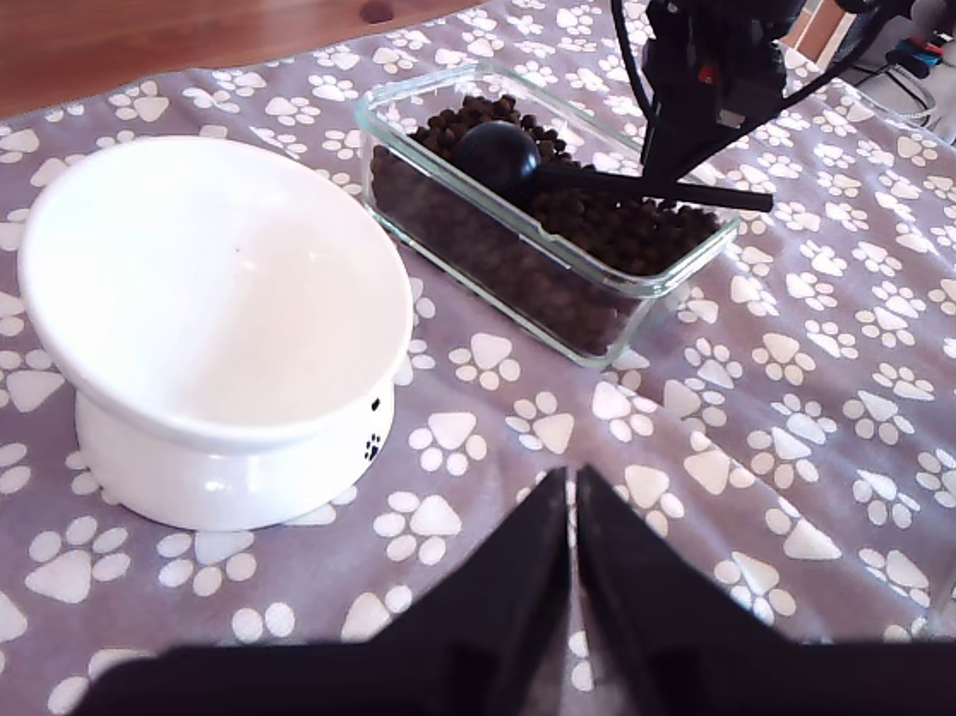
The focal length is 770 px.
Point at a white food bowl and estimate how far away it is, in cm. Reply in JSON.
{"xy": [218, 300], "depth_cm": 30.4}
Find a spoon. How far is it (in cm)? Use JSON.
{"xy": [495, 155], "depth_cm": 38.7}
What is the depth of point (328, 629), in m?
0.266
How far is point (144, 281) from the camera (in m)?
0.283
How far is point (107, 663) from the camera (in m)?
0.244
